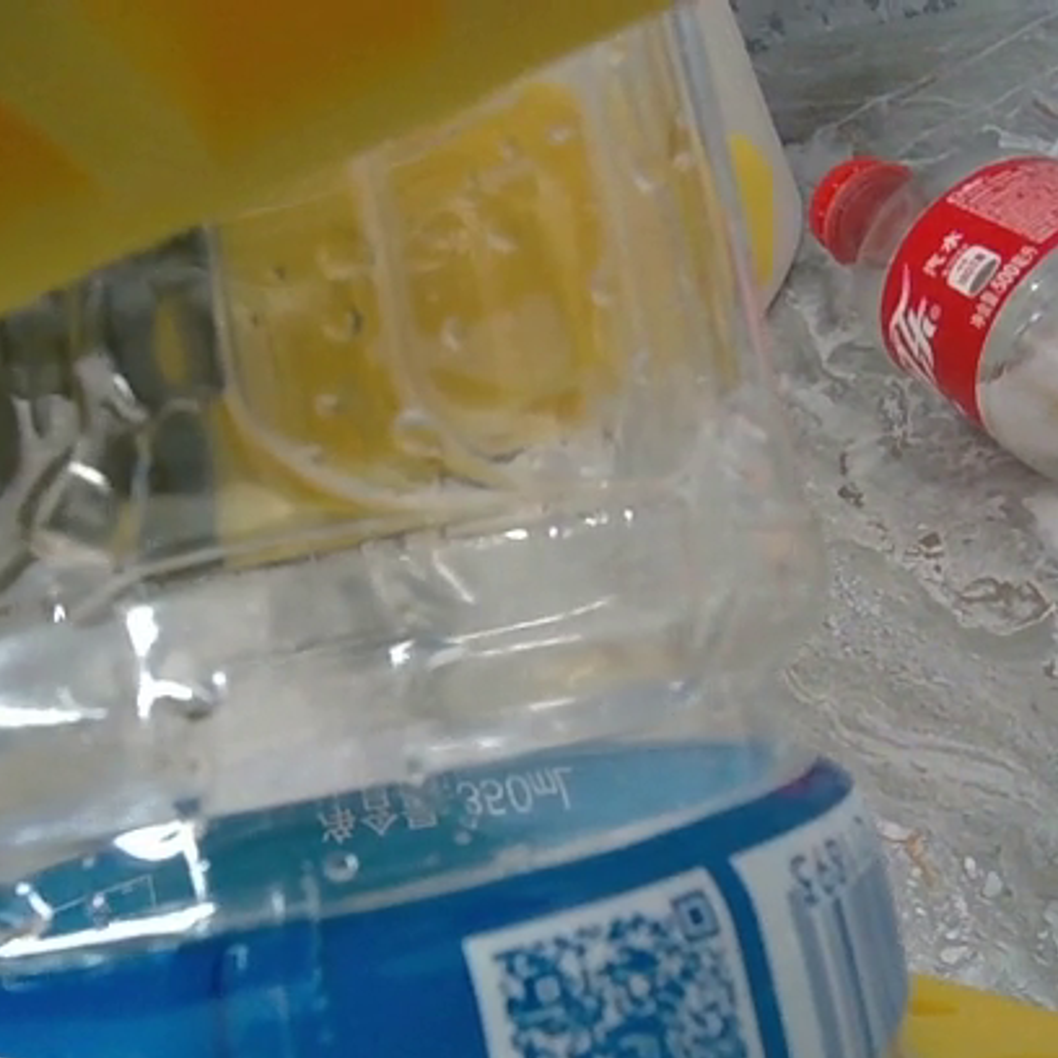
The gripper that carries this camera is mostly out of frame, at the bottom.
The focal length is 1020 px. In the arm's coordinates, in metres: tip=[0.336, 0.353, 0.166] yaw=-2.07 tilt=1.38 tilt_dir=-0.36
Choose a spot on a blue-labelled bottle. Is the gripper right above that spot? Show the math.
Blue-labelled bottle: at (346, 1041)
Where the gripper would land: below the image
Gap right in the image ≈ 0.018 m
Gap up in the image ≈ -0.025 m (measured in the arm's xy plane; from this camera angle, the point appears above the landing spot)
Image right, in the arm's axes = (cos(yaw), sin(yaw)) = (cos(-2.07), sin(-2.07)) = (-0.479, -0.878)
Image up, in the arm's axes = (-sin(yaw), cos(yaw)) = (0.878, -0.479)
Move = gap right · image right + gap up · image up = 0.018 · (-0.479, -0.878) + (-0.025) · (0.878, -0.479) = (-0.031, -0.004) m
Target = tip + move = (0.336, 0.353) + (-0.031, -0.004) = (0.305, 0.349) m
Distance to move = √((-0.031)² + (-0.004)²) = 0.031 m
Lined up (within 0.02 m)? 0.031 ≥ 0.02, so no
